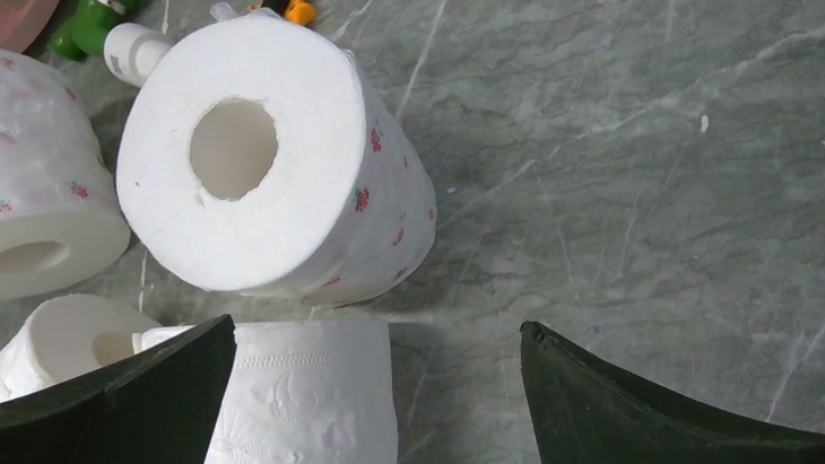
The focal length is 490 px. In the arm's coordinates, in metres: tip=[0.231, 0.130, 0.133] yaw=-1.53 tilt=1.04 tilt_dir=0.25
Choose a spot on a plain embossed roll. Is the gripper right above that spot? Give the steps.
Plain embossed roll: at (300, 440)
Going straight down, the gripper lands at: (457, 332)
Gap right in the image ≈ -0.040 m
Gap up in the image ≈ -0.041 m
Image right, in the arm's axes = (cos(yaw), sin(yaw)) = (cos(-1.53), sin(-1.53)) = (0.041, -0.999)
Image up, in the arm's axes = (-sin(yaw), cos(yaw)) = (0.999, 0.041)
Move = gap right × image right + gap up × image up = -0.040 × (0.041, -0.999) + (-0.041) × (0.999, 0.041) = (-0.043, 0.038) m
Goal = tip + move = (0.231, 0.130) + (-0.043, 0.038) = (0.188, 0.168) m
Length of the move = √((-0.043)² + 0.038²) = 0.057 m
Lined up (within 0.02 m)? 0.057 ≥ 0.02, so no
